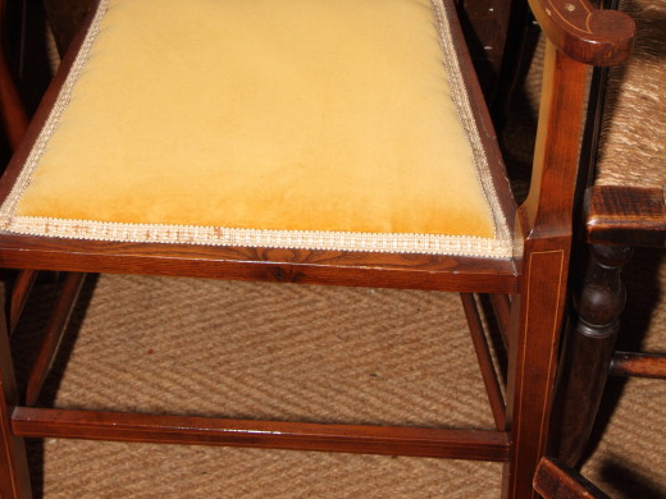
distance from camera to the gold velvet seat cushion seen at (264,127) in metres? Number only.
1.56

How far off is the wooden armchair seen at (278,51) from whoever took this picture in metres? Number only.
1.66

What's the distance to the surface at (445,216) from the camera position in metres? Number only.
1.48

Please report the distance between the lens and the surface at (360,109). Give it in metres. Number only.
1.58

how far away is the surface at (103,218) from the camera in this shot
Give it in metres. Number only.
1.49

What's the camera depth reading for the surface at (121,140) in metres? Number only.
1.55

